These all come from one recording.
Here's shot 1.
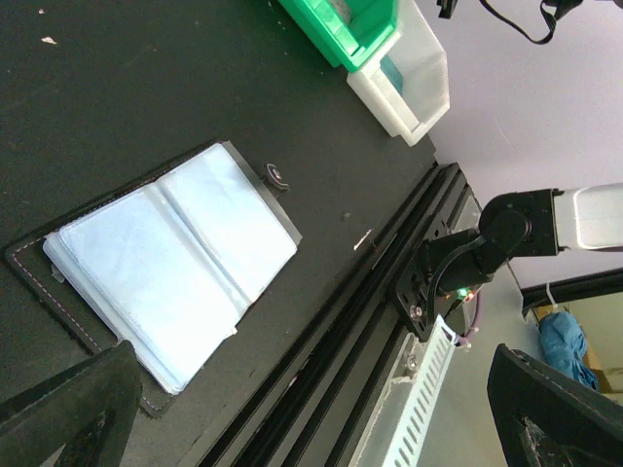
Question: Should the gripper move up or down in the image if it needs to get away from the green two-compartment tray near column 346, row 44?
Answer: down

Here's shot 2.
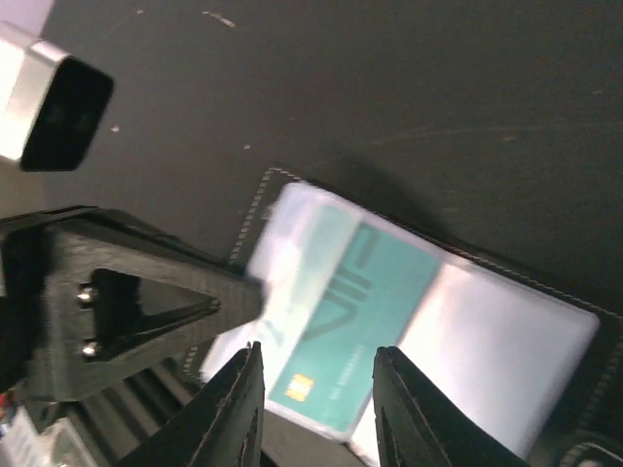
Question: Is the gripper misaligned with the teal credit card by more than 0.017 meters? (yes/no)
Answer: yes

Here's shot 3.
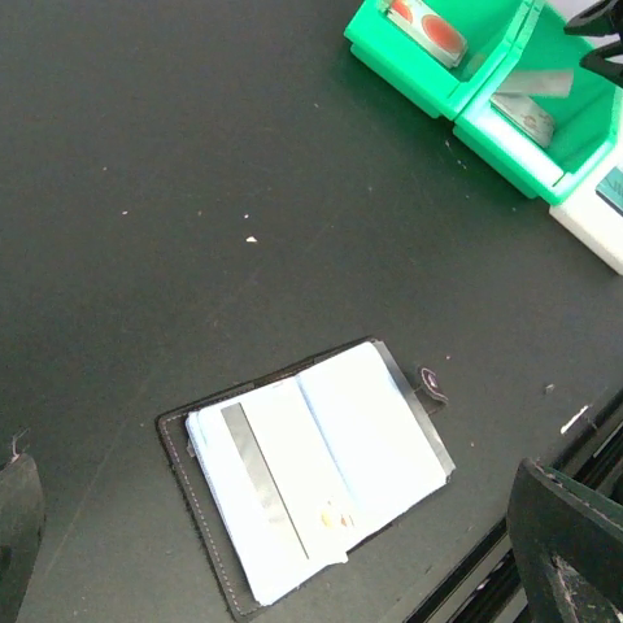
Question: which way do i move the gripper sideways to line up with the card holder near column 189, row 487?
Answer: left

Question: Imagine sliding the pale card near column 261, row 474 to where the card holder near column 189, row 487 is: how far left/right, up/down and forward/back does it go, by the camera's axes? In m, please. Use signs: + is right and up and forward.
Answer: -0.035, -0.004, -0.008

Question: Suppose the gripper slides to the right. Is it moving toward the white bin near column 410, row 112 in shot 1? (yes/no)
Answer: yes

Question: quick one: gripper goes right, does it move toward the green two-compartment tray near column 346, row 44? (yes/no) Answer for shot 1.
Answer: yes

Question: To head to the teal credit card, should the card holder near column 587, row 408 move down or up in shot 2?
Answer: up

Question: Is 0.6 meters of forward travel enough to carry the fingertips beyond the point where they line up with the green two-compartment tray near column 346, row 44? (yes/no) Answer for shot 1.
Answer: yes

